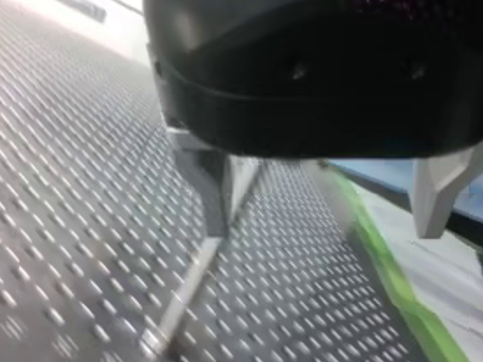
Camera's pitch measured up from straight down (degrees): 75
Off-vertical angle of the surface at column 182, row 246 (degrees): 90
